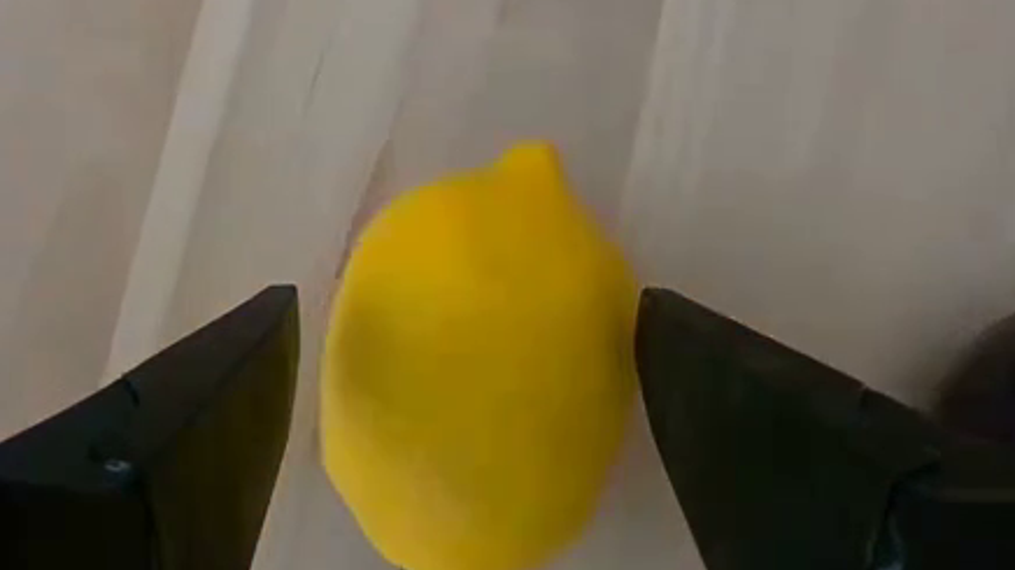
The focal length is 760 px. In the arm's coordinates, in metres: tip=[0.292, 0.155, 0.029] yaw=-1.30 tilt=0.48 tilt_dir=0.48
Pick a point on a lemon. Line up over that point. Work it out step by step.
Lemon: at (476, 366)
Going straight down, the gripper lands at: (476, 316)
Gap right in the picture ≈ -0.001 m
Gap up in the picture ≈ -0.007 m
Picture right, in the arm's axes = (cos(yaw), sin(yaw)) = (cos(-1.30), sin(-1.30)) = (0.267, -0.964)
Picture up, in the arm's axes = (-sin(yaw), cos(yaw)) = (0.964, 0.267)
Move = gap right * picture right + gap up * picture up = -0.001 * (0.267, -0.964) + (-0.007) * (0.964, 0.267) = (-0.007, -0.001) m
Goal = tip + move = (0.292, 0.155) + (-0.007, -0.001) = (0.285, 0.154) m
Distance to move = sqrt((-0.007)^2 + (-0.001)^2) = 0.007 m
Lined up already (within 0.02 m)? 0.007 < 0.02, so yes
